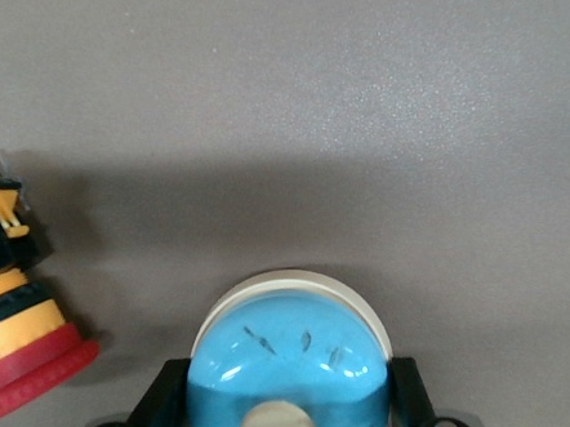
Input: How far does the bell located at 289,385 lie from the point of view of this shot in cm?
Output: about 12.7 cm
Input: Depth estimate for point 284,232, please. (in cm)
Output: about 16.7 cm
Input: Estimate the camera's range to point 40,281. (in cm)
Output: about 16.2 cm
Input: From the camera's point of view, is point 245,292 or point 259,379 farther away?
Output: point 245,292
